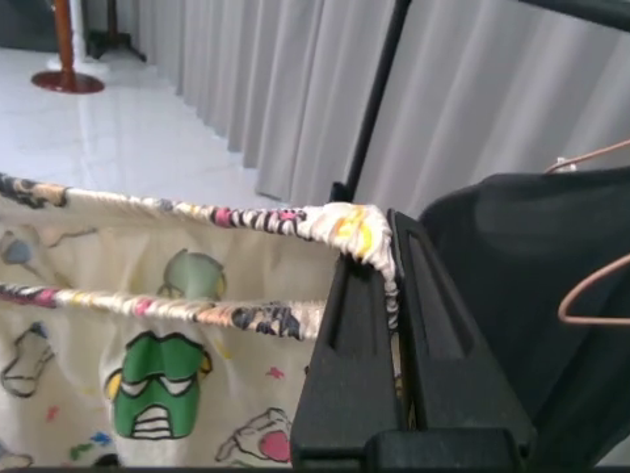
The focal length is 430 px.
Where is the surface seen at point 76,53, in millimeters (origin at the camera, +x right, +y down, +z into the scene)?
(-1632, -1261, 3017)

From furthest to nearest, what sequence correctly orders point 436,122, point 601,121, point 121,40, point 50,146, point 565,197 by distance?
point 121,40
point 50,146
point 436,122
point 601,121
point 565,197

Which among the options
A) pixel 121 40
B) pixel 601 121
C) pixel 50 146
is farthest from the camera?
pixel 121 40

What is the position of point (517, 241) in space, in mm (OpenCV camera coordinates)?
(226, 5, 455)

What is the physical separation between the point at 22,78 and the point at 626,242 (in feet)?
10.557

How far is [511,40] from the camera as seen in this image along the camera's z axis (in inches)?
42.19

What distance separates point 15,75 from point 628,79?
3.150 metres

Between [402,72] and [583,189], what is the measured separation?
1.080m

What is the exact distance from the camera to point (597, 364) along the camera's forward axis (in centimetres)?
49.2

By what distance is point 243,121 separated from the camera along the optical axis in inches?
92.05

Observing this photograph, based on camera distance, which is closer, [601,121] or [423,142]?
[601,121]

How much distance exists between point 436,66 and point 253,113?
1.154m

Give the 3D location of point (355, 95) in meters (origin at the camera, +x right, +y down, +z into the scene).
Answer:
(0.150, -0.525, 1.567)

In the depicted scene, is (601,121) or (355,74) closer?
(601,121)

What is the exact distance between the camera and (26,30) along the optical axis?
9.703 feet

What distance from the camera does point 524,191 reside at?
44.2 cm

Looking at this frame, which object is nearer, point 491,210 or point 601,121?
point 491,210

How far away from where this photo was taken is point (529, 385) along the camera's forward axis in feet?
1.715

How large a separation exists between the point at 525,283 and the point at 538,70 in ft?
2.633

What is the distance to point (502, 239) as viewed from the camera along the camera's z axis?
459mm

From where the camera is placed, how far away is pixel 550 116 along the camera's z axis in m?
1.019

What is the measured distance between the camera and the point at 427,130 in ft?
4.462

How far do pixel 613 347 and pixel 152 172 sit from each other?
6.784 ft
